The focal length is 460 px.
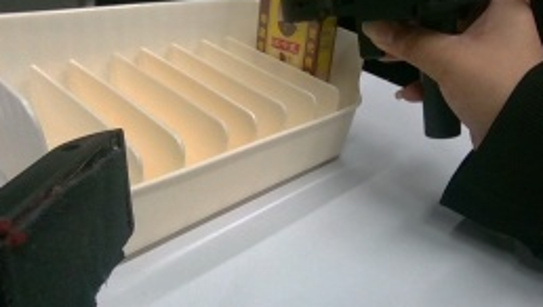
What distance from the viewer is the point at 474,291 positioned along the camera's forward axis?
25.5 centimetres

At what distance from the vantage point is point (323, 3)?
0.919 feet

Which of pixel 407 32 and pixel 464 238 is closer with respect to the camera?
pixel 407 32

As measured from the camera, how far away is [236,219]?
284mm

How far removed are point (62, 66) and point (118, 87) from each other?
0.04m

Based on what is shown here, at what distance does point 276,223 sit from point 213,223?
38 mm

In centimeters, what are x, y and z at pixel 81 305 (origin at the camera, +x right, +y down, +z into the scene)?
(-3.0, 2.4, 7.4)

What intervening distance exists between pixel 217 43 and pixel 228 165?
0.533 ft

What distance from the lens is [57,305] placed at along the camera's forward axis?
6.8cm

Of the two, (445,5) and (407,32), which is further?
(407,32)

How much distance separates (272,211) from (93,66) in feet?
0.51

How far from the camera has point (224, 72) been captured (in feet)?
1.05

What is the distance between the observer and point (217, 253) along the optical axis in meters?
0.26

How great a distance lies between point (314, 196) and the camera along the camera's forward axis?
0.31 m

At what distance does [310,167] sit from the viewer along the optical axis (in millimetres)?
331

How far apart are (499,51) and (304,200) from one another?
5.95 inches

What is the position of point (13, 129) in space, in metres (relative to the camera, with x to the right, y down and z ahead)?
(-0.122, -0.012, 0.222)

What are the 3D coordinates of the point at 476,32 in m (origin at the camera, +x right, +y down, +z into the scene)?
(0.116, -0.069, 0.250)

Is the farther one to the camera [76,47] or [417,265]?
[76,47]

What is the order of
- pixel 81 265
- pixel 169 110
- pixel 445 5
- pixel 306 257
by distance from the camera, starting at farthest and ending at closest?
pixel 169 110 → pixel 306 257 → pixel 445 5 → pixel 81 265

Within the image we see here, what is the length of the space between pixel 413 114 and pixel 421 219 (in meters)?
0.18

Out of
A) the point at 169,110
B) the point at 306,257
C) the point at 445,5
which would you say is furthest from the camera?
the point at 169,110

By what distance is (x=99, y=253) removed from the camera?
0.08m
